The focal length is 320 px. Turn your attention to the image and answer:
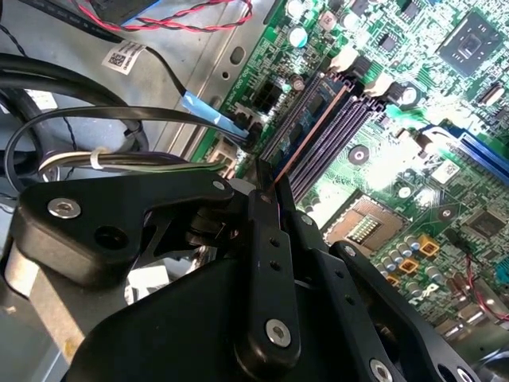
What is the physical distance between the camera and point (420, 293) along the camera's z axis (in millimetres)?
227

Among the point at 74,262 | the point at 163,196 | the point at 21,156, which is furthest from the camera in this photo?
the point at 21,156

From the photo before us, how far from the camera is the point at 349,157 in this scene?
0.180 meters

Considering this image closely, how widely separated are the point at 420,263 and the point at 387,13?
0.166 m

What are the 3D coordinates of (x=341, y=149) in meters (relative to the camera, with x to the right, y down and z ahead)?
(0.048, -0.023, 0.172)

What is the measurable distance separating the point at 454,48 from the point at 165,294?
0.558ft

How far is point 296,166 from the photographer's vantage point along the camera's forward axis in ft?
0.576

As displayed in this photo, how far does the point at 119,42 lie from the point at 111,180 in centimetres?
10.5

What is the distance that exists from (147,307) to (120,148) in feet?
0.496

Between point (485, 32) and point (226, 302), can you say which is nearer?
point (226, 302)

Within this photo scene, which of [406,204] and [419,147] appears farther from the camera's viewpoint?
[406,204]

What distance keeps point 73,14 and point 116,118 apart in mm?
66

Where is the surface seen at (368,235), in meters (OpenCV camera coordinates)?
(0.076, 0.030, 0.207)

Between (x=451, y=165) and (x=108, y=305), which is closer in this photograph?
(x=108, y=305)

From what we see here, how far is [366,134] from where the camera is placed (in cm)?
17.3

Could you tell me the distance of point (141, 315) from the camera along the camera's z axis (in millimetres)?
61

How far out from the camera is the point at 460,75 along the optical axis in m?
0.158

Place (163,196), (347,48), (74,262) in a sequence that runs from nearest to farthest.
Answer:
(74,262), (163,196), (347,48)

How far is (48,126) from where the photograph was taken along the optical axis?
16.0cm

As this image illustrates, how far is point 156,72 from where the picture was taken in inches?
6.64

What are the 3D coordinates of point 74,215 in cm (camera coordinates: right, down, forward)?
(-4.0, 0.6, 6.9)

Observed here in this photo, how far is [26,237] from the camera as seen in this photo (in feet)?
0.212

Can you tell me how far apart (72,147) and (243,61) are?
113 millimetres
